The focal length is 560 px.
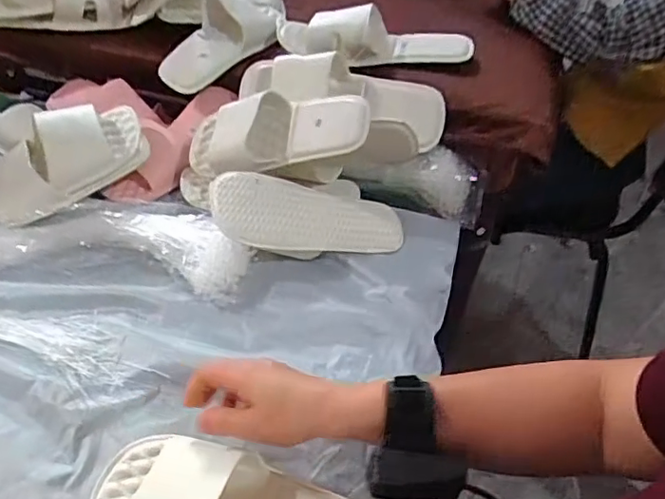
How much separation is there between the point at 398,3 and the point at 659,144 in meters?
0.564

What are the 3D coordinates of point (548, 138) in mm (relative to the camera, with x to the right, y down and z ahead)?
(258, -128, 711)

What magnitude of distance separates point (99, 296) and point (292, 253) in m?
0.223

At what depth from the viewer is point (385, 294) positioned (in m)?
0.629

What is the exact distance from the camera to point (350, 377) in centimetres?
56.0

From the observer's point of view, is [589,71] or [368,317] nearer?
[368,317]

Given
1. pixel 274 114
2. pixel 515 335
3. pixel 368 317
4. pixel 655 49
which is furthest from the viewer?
pixel 515 335

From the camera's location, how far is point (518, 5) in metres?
0.961

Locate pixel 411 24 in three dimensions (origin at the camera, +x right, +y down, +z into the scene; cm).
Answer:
(14.1, -40.0, 109.3)

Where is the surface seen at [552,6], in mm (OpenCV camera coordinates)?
(333, -363, 933)

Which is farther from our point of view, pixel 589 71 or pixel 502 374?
pixel 589 71

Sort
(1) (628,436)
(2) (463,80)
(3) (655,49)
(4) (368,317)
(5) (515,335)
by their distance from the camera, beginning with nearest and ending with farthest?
(1) (628,436)
(4) (368,317)
(2) (463,80)
(3) (655,49)
(5) (515,335)

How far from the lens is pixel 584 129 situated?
3.521 feet

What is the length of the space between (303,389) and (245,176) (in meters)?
0.310

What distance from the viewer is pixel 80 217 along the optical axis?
0.644 metres

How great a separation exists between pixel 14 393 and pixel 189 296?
0.201 metres

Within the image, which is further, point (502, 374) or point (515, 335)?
point (515, 335)

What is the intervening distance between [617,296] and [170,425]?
62.53 inches

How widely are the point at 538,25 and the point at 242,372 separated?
0.762 metres

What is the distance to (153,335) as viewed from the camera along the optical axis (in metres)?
0.575

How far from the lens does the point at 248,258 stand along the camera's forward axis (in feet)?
2.078

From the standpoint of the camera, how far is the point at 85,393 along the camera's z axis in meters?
0.518

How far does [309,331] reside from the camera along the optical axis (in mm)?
589
